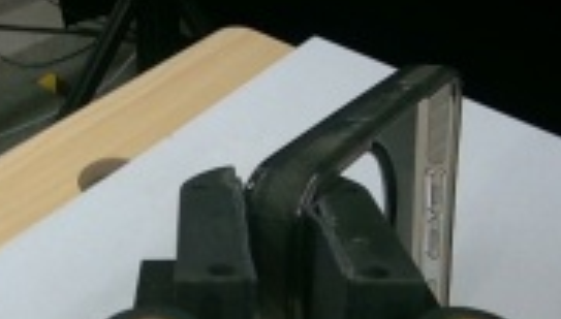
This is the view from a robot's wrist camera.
- How much farther from the viewer is point (23, 44) than point (395, 97), in inches?
- 66.7 inches
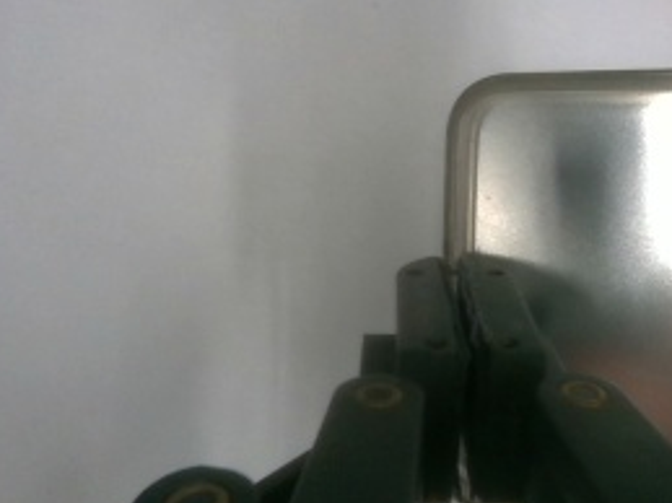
- How much farther from the viewer is point (265, 143) than point (535, 366), in inches?
- 3.5 inches
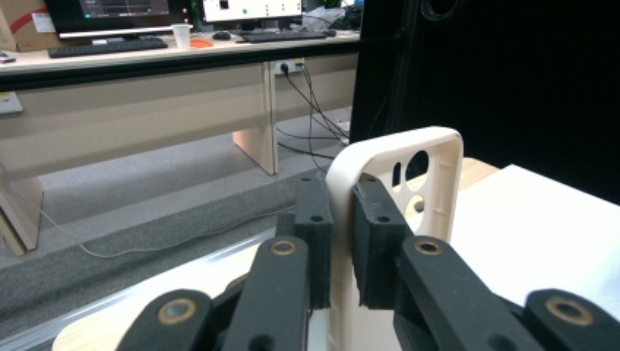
- How much farther from the viewer is point (170, 179) than point (209, 95), in inches?
- 14.7 inches
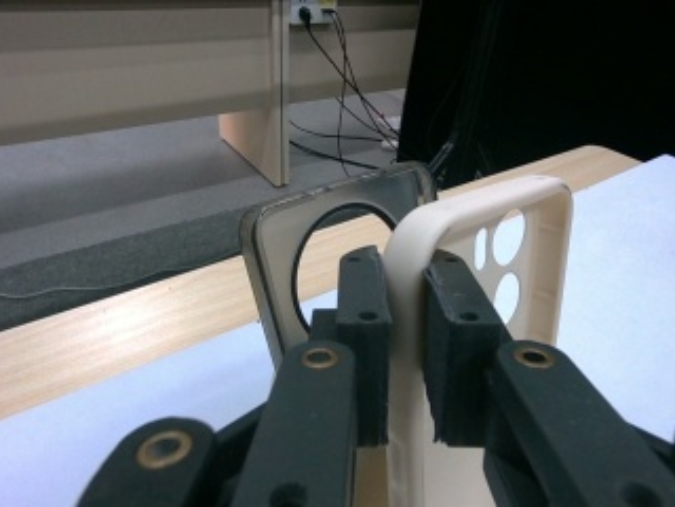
- How much farther from the viewer is point (254, 83) than point (271, 368), in inches?
- 50.7 inches
